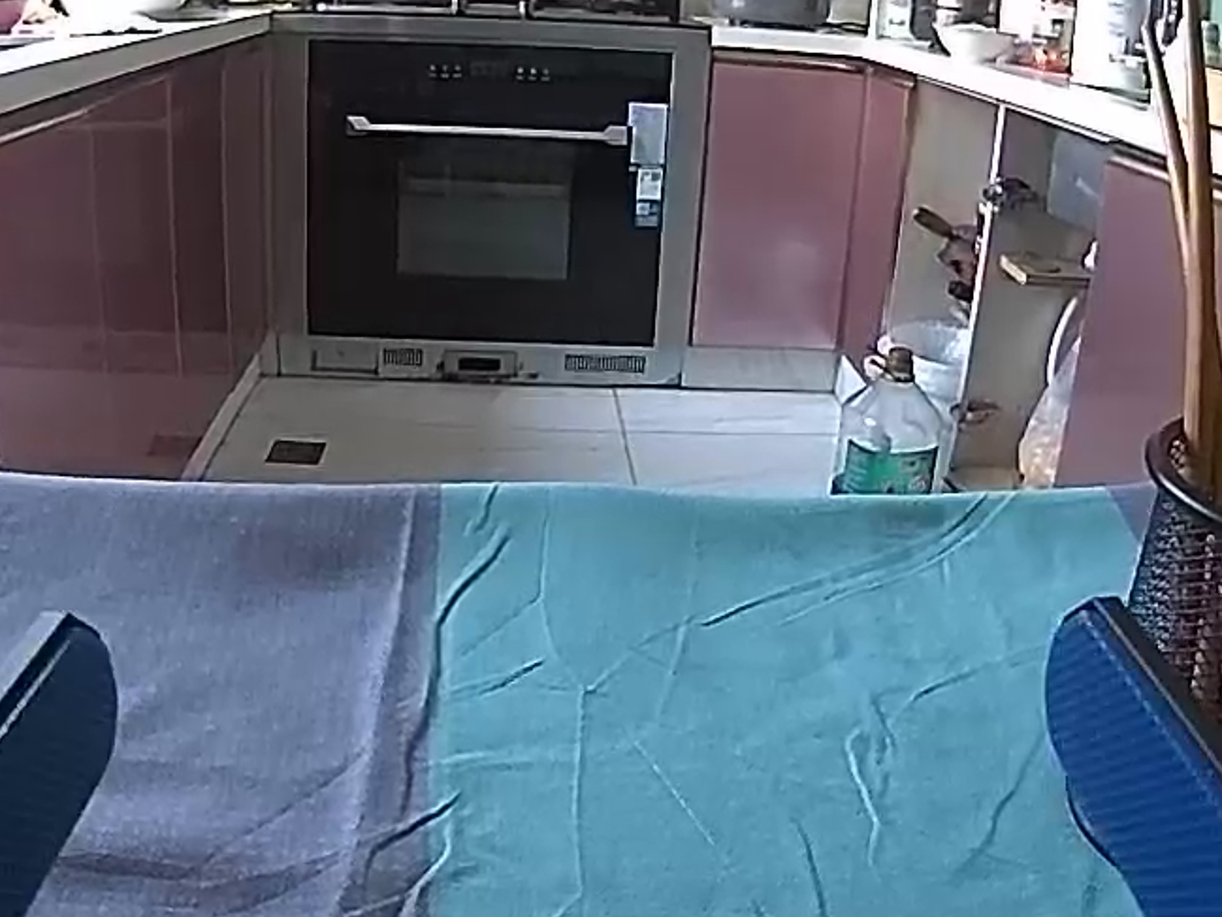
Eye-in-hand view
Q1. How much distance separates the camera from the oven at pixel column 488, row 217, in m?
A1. approx. 2.419 m

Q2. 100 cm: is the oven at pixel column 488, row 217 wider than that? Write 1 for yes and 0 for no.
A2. 0

